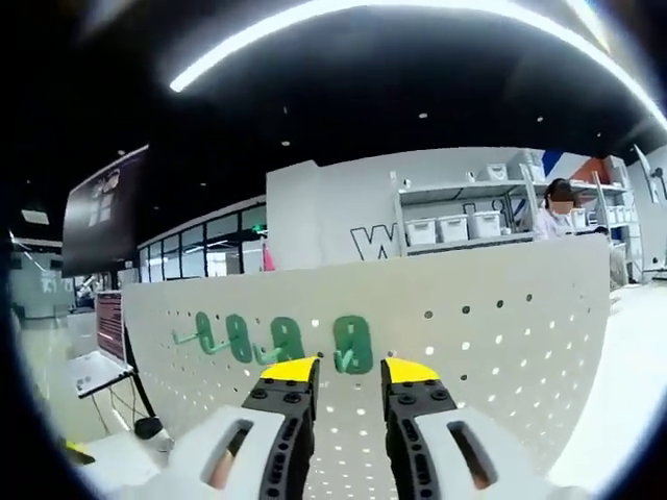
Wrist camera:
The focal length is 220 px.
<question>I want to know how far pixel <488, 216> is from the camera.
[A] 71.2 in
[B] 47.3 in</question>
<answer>A</answer>
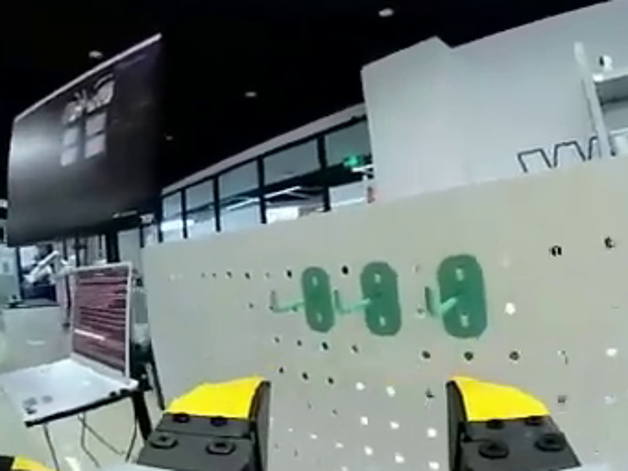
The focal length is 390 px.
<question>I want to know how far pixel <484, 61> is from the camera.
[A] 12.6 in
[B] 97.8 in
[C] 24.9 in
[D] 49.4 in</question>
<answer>B</answer>
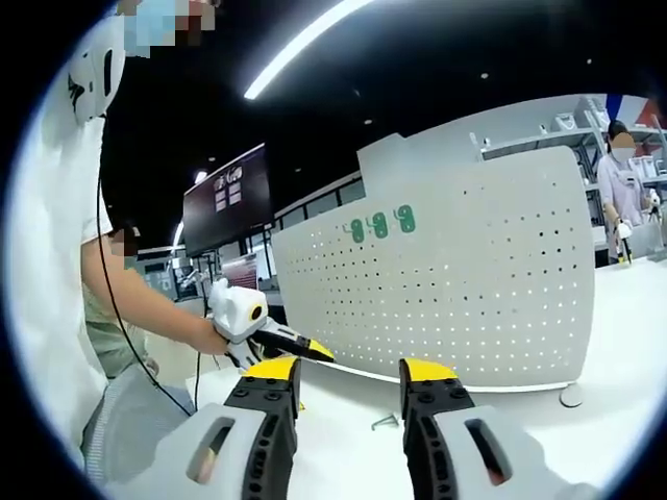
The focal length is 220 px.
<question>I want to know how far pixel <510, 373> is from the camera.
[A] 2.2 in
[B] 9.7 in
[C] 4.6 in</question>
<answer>B</answer>
